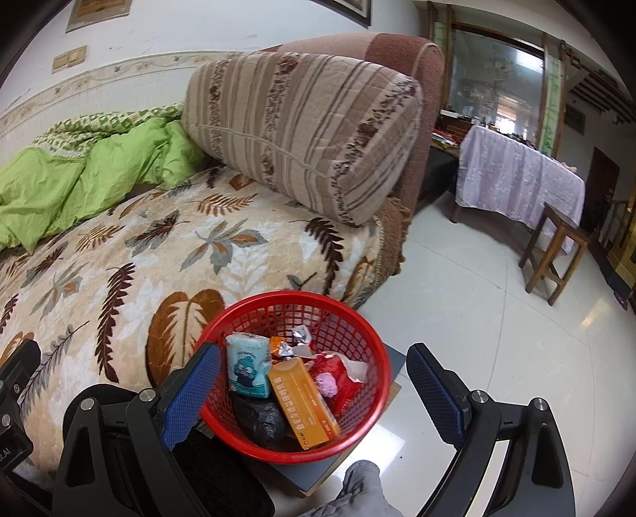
Is point 188,152 nearer to the camera than point 369,169, or the other way round?
A: point 369,169
B: point 188,152
A
Has point 259,309 got more than 21 centimeters of space between it and the camera?
A: No
B: Yes
B
What is the range offset of point 198,86 behind point 150,359?
A: 17.9 centimeters
B: 30.4 centimeters
B
Can you measure point 188,152 to point 259,309?
A: 123.2 centimeters
B: 67.5 centimeters
C: 224.9 centimeters
B
Which of point 309,253 and point 179,411 is at the front, depth-wise?
A: point 179,411
B: point 309,253
A
If you stretched a string from point 198,86 straight to point 150,359, how long would it be?
A: 77.7 centimeters
B: 145.1 centimeters
A
